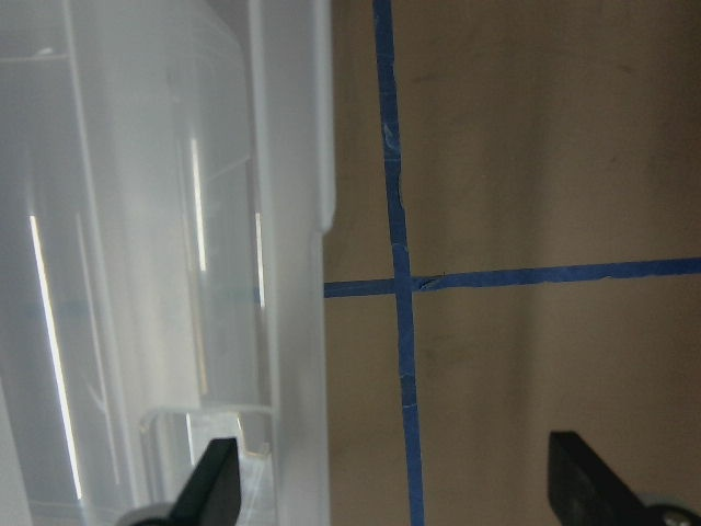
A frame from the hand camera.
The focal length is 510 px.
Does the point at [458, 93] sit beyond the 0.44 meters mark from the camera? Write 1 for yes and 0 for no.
0
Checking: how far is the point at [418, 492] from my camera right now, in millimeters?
Roughly 356 millimeters.
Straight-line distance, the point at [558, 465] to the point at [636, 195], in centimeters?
Looks like 21.1 centimeters.
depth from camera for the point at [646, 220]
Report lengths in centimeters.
The camera is 29.7 centimeters from the point at [646, 220].
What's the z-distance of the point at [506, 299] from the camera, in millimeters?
That's 315 millimeters.
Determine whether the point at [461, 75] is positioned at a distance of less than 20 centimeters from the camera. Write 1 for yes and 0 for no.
0
